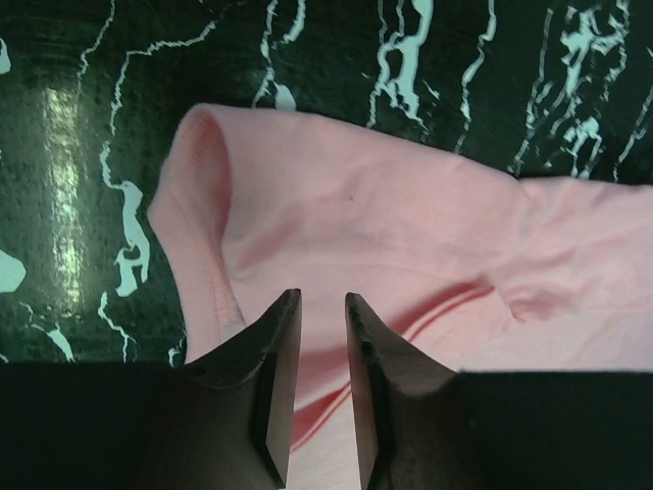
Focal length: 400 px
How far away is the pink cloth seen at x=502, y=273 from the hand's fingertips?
5.8 inches
